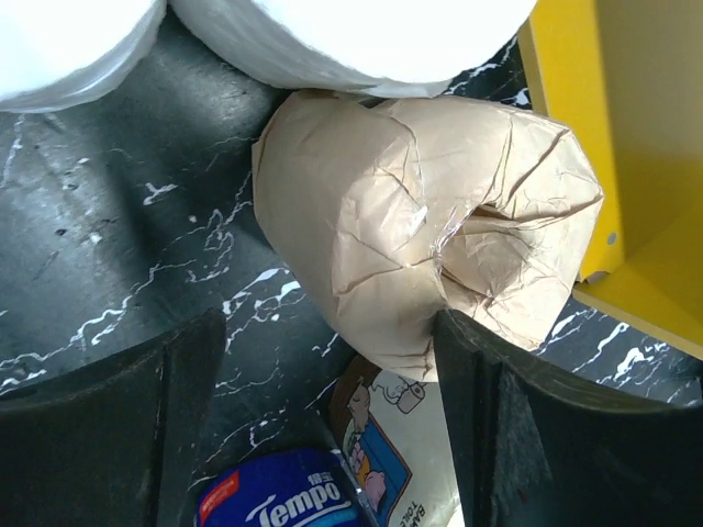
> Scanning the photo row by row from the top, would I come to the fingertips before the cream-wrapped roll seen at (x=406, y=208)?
no
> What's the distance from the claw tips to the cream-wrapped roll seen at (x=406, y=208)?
about 47 mm
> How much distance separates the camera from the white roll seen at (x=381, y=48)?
about 114 mm
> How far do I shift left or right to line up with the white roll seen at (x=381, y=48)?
right 16 mm
